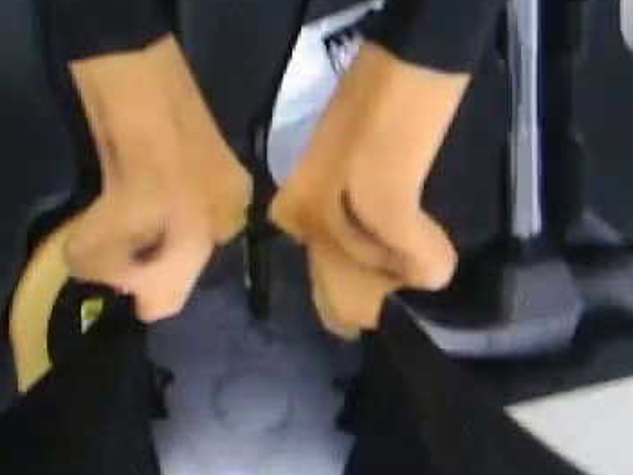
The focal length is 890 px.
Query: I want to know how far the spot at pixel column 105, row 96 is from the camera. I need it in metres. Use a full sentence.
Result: Measured from the camera, the spot at pixel column 105, row 96 is 0.091m away.
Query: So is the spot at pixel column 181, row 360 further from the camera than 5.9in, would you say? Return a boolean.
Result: false
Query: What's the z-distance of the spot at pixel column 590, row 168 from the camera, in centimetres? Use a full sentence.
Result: The z-distance from the camera to the spot at pixel column 590, row 168 is 24.8cm.
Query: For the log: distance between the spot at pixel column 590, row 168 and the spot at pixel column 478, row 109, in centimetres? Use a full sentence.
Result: The distance of the spot at pixel column 590, row 168 from the spot at pixel column 478, row 109 is about 3.7cm.
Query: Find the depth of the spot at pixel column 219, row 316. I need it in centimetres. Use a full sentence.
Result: Looking through the camera, the spot at pixel column 219, row 316 is about 10.5cm away.
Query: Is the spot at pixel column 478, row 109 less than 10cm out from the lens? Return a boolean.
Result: false
